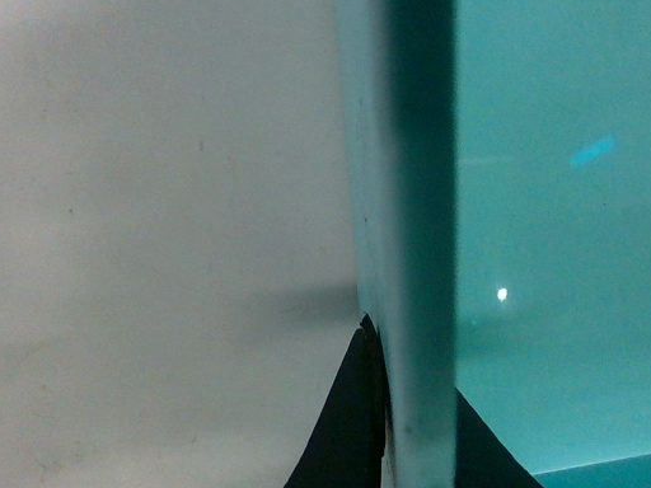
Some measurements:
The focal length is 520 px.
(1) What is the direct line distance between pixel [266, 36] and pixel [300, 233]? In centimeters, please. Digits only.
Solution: 4.8
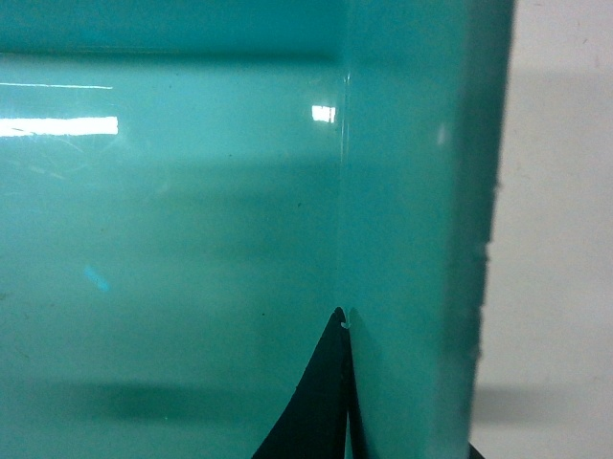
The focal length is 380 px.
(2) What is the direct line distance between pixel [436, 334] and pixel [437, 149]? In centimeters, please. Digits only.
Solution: 3.8
